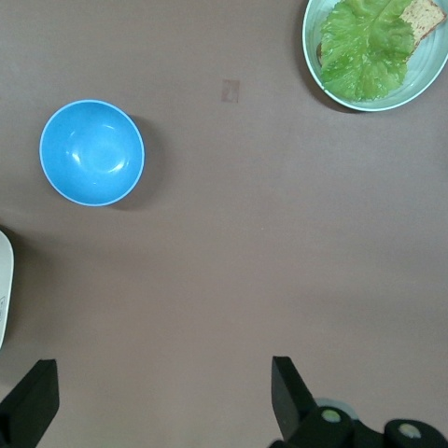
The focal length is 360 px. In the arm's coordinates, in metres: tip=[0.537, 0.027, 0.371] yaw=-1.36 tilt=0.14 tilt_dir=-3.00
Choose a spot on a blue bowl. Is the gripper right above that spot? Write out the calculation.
Blue bowl: pixel (91, 153)
Spot straight below the gripper: (184, 212)
Gap right in the image: about -0.128 m
Gap up in the image: about 0.089 m
Image right, in the arm's axes = (cos(yaw), sin(yaw)) = (cos(-1.36), sin(-1.36)) = (0.209, -0.978)
Image up, in the arm's axes = (-sin(yaw), cos(yaw)) = (0.978, 0.209)
Move = gap right * image right + gap up * image up = -0.128 * (0.209, -0.978) + 0.089 * (0.978, 0.209) = (0.060, 0.144) m
Target = tip + move = (0.537, 0.027) + (0.060, 0.144) = (0.597, 0.171) m
Distance to move = sqrt(0.060^2 + 0.144^2) = 0.156 m
Lined up (within 0.02 m)? 0.156 >= 0.02, so no
